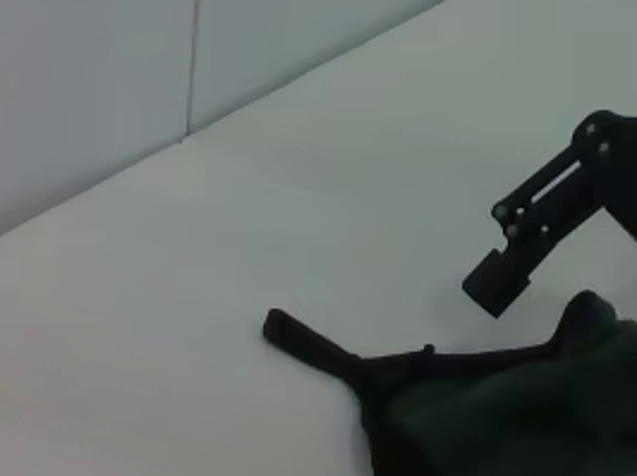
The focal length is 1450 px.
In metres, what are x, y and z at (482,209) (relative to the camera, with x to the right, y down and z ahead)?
(0.075, -0.013, 0.670)

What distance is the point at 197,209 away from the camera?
2.103 ft

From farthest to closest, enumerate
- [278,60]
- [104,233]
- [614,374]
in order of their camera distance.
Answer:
[278,60]
[104,233]
[614,374]

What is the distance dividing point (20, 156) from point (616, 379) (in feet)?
0.845

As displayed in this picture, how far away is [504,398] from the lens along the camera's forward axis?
0.499 m

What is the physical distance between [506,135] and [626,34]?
190 millimetres

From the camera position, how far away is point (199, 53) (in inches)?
27.03

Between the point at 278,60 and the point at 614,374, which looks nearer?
the point at 614,374

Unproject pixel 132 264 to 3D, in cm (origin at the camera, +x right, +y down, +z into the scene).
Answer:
(-7.4, 1.0, 59.7)

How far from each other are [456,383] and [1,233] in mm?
209

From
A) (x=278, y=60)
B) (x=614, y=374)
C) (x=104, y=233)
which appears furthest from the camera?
(x=278, y=60)

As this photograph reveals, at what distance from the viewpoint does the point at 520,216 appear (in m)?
0.501

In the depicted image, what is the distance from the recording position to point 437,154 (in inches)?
28.13

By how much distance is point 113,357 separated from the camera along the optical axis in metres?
0.541

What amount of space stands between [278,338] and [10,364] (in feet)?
0.316

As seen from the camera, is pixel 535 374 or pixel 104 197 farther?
pixel 104 197

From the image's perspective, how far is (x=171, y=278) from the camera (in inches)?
23.27

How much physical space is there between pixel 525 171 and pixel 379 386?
0.218m

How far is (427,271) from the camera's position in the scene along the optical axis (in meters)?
0.616

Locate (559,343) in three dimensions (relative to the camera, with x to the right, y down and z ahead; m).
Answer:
(0.089, 0.039, 0.539)

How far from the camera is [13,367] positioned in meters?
0.530

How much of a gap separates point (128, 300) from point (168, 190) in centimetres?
9.1
